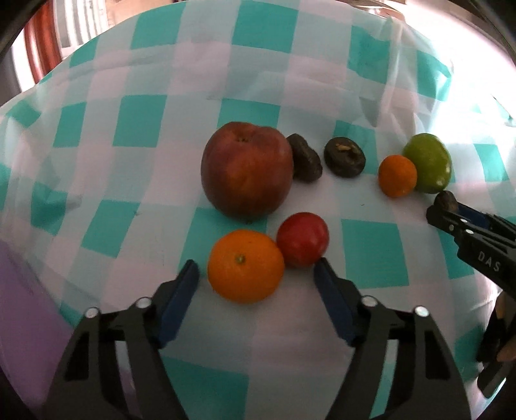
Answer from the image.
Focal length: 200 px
can you tell me if the big red apple is down or up from the small red fruit seen at x=303, y=239 in the picture?
(a) down
(b) up
=> (b) up
From this view, does the big red apple appear wider than 40 millimetres?
(a) No
(b) Yes
=> (b) Yes
